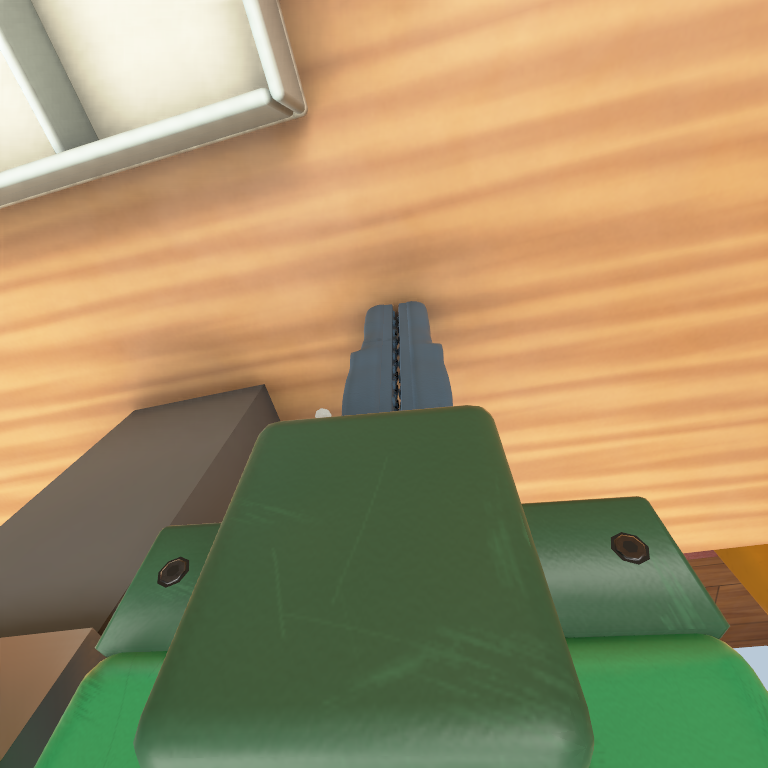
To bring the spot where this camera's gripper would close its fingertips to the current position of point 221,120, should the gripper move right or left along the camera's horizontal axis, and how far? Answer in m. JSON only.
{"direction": "left", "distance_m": 0.052}

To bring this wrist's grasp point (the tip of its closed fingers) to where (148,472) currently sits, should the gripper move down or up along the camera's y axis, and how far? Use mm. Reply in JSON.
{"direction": "down", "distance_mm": 58}

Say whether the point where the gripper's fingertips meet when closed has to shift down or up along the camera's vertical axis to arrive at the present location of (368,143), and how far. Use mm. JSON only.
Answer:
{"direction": "up", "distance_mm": 58}

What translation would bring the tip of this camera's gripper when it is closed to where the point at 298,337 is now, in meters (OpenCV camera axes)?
(-0.044, 0.006, 0.007)

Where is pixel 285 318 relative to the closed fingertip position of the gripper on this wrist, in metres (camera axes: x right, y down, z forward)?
(-0.048, -0.002, 0.003)

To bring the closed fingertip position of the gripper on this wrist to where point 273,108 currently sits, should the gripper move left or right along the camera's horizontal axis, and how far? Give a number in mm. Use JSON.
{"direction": "left", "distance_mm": 38}

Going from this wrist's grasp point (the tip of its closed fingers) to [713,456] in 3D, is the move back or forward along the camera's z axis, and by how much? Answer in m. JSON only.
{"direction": "forward", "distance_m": 0.026}

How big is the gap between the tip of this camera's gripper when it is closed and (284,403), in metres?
0.07

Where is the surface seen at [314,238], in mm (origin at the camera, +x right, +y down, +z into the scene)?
(-27, -57, 153)

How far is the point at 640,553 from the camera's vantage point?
5.3 centimetres

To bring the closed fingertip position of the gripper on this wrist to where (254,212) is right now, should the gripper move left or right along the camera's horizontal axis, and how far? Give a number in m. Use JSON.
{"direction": "left", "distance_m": 0.055}

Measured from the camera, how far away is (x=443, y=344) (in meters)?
0.17

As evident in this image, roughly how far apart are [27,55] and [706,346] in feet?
0.85

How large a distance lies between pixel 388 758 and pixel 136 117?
0.585 feet

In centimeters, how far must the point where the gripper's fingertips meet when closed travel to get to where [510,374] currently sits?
5.7

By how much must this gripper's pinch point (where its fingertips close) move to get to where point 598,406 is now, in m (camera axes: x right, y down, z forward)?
(0.094, 0.037, 0.016)

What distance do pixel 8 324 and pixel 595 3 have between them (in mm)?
256

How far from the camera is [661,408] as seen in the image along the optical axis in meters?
0.18

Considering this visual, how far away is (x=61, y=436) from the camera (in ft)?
0.67

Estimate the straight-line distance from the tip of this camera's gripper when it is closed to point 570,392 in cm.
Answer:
8.7
